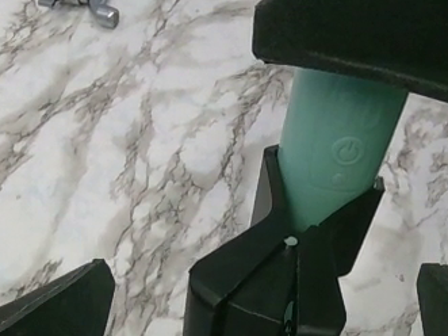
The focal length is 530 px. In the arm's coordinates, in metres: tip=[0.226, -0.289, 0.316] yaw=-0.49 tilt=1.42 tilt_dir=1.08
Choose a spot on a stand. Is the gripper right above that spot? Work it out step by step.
Stand: pixel (264, 293)
Going straight down, the gripper lands at: (267, 279)
Offset right in the image ≈ 0.000 m
Offset up in the image ≈ -0.009 m
Image right, in the arm's axes = (cos(yaw), sin(yaw)) = (cos(-0.49), sin(-0.49)) = (0.882, -0.471)
Image up, in the arm's axes = (-sin(yaw), cos(yaw)) = (0.471, 0.882)
Move = offset right · image right + offset up · image up = 0.000 · (0.882, -0.471) + (-0.009) · (0.471, 0.882) = (-0.004, -0.008) m
Target = tip + move = (0.226, -0.289) + (-0.004, -0.008) = (0.222, -0.297) m
Length of the move = √((-0.004)² + (-0.008)²) = 0.009 m
Lined up (within 0.02 m)? 0.009 < 0.02, so yes
